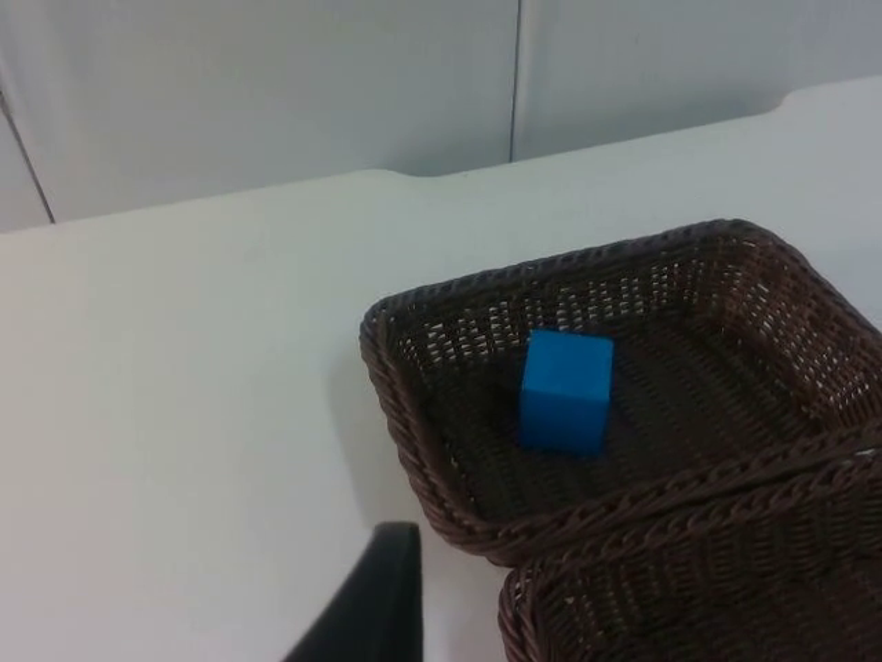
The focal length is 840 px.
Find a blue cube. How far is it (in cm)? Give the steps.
Pixel: (568, 373)
Opposite edges: (558, 450), (573, 334)
Size in the image = √((573 − 558)² + (450 − 334)²) = 117 px
Actual size ≈ 6.9 cm
Depth = focal length × actual size / size in the image = 840 × 6.9 / 117 = 49.5 cm
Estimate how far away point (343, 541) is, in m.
0.48
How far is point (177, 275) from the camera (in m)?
0.64
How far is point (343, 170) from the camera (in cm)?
73.6
